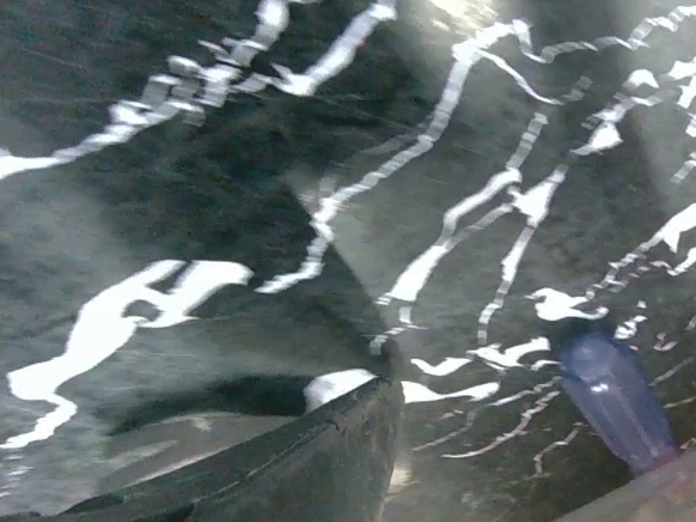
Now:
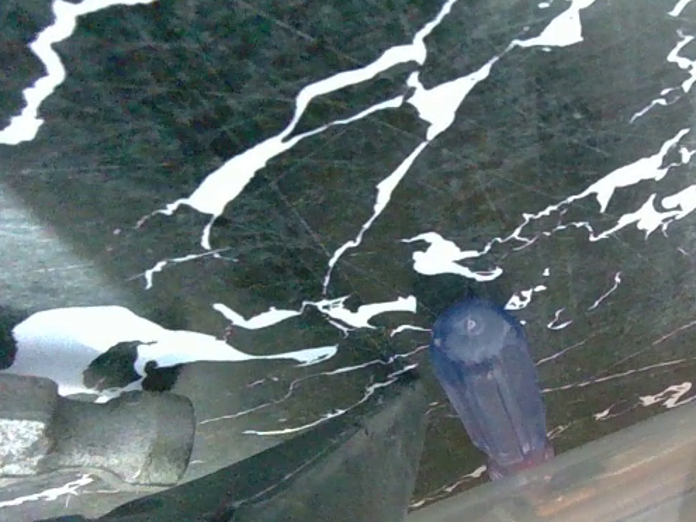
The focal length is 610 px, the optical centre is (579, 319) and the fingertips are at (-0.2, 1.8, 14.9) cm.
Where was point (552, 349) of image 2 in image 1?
[664, 367]
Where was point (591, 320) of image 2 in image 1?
[691, 339]
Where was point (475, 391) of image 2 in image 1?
[602, 408]
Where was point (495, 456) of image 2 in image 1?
[630, 460]
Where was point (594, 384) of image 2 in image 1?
out of view
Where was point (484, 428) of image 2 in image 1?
[617, 439]
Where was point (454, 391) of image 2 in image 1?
[588, 410]
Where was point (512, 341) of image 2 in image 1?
[620, 361]
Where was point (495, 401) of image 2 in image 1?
[618, 414]
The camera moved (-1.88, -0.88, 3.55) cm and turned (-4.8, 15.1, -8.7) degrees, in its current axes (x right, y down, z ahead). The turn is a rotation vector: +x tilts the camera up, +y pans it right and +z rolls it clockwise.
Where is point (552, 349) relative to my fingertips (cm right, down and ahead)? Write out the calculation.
Same point in image 1: (664, 367)
Lens distortion: small
Without the rotation = (664, 367) rotated by (4.8, -15.1, 8.7) degrees = (498, 316)
Shift in x = 498 - 552 = -54 px
Pixels from centre = 498 - 579 = -81 px
Depth = (focal length × move right - pixels from centre × move ahead) / shift = (610 × (-1.88) - (-81) × 3.55) / (-54) = (-1146.8 - (-287.55)) / (-54) = -859.25 / (-54) = 15.9 cm
Right of the camera = (x - centre x) × depth / focal length = (552 - 579) × 15.9 / 610 = -0.7 cm
Down from the camera = (y - centre y) × depth / focal length = (349 - 319) × 15.9 / 610 = 0.8 cm
Offset = (right, down, depth) - fingertips = (-0.7, 0.8, 15.9) - (-0.2, 1.8, 14.9) = (-0.5, -1.0, 1.0) cm
Would the fingertips close on that exact spot? maybe
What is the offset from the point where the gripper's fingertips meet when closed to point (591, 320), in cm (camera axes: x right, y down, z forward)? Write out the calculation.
Same point in image 1: (691, 339)
Lens distortion: small
Without the rotation = (691, 339) rotated by (4.8, -15.1, 8.7) degrees = (529, 292)
Shift in x = 529 - 591 = -62 px
Pixels from centre = 529 - 579 = -50 px
Depth = (focal length × move right - pixels from centre × move ahead) / shift = (610 × (-1.88) - (-50) × 3.55) / (-62) = (-1146.8 - (-177.5)) / (-62) = -969.3 / (-62) = 15.6 cm
Right of the camera = (x - centre x) × depth / focal length = (591 - 579) × 15.6 / 610 = 0.3 cm
Down from the camera = (y - centre y) × depth / focal length = (320 - 319) × 15.6 / 610 = 0.0 cm
Offset = (right, down, depth) - fingertips = (0.3, 0.0, 15.6) - (-0.2, 1.8, 14.9) = (0.5, -1.8, 0.7) cm
Would the fingertips close on that exact spot? no
